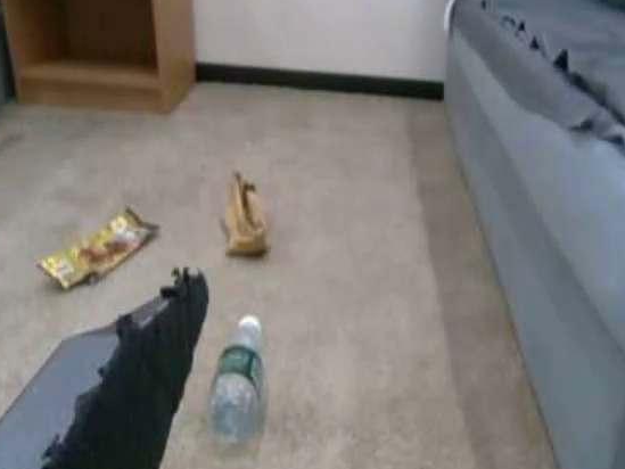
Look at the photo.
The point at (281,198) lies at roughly 1.23 meters from the camera.
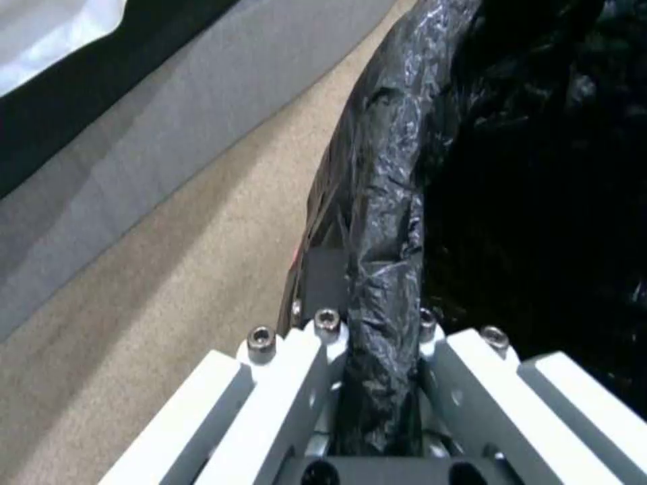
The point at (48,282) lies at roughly 0.45 meters from the camera.
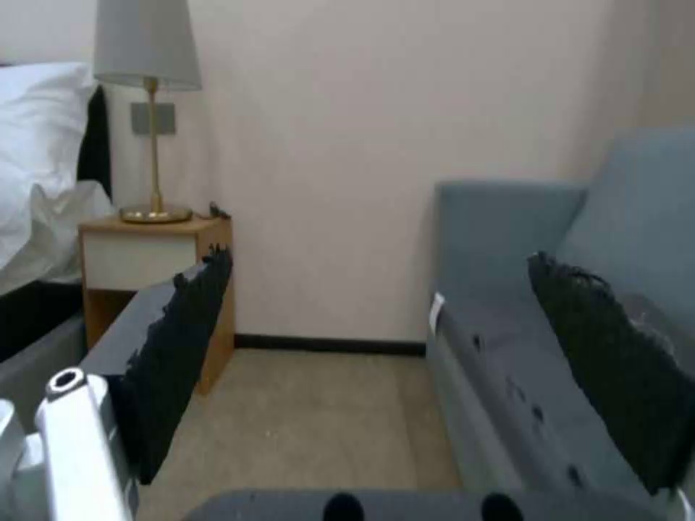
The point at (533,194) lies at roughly 1.25 meters from the camera.
